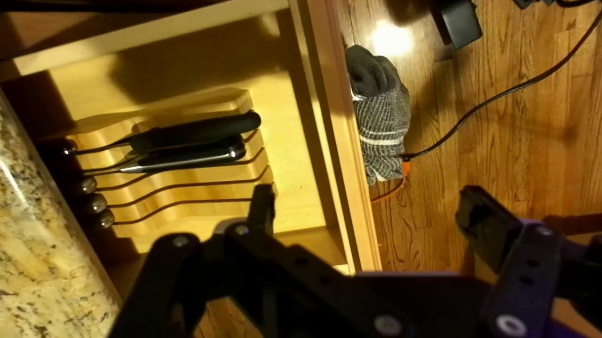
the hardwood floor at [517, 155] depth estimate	1.214 m
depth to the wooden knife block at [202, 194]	0.410 m
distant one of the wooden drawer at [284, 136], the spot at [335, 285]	The wooden drawer at [284, 136]
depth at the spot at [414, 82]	1.132 m
